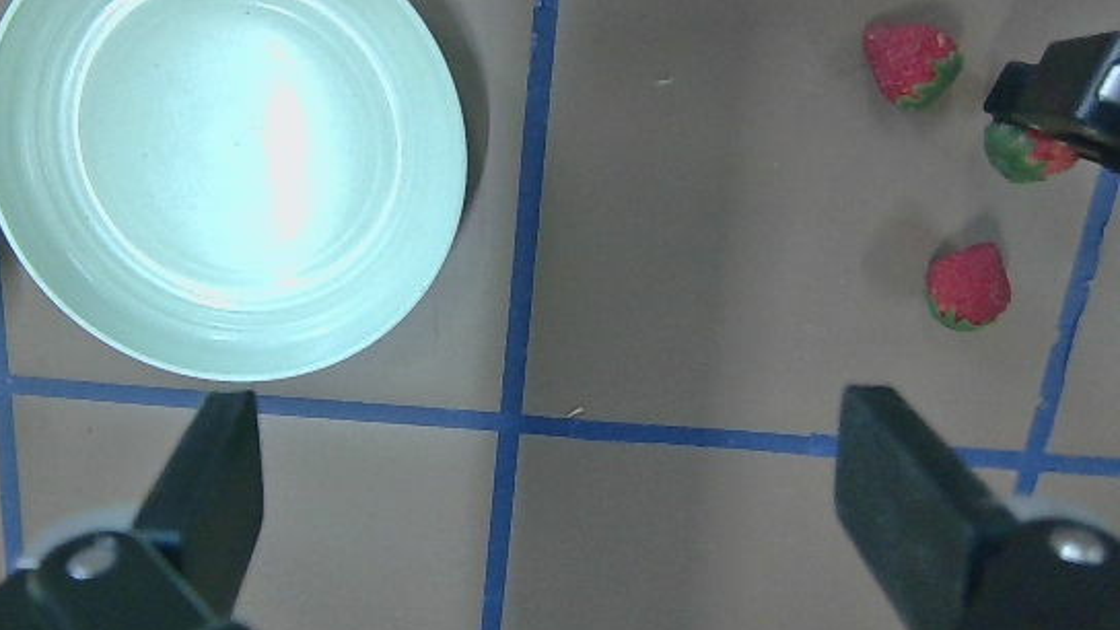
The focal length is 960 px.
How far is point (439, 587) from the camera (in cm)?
47.0
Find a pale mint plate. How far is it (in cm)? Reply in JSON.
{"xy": [221, 132], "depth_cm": 40.0}
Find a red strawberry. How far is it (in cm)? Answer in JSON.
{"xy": [917, 60], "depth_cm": 35.7}
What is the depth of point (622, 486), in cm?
44.9
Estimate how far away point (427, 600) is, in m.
0.472
